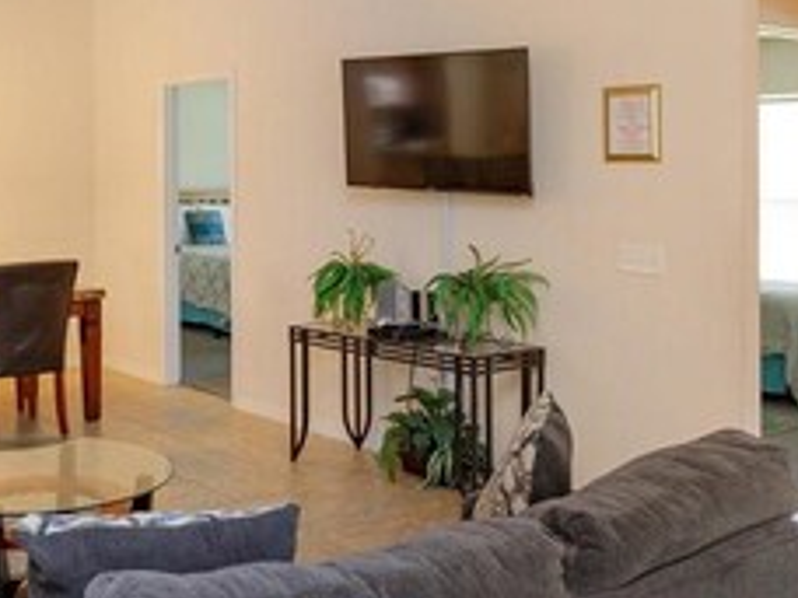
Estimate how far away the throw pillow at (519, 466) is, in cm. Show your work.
Endpoints: (551, 393), (475, 520)
True span ≈ 31.7 cm
Span in the image = √((551 − 475)² + (520 − 393)²) = 148 px
Focal length ≈ 1120 px
Depth = focal length × true span ÷ span in the image = 1120 × 31.7 ÷ 148 = 239.9 cm
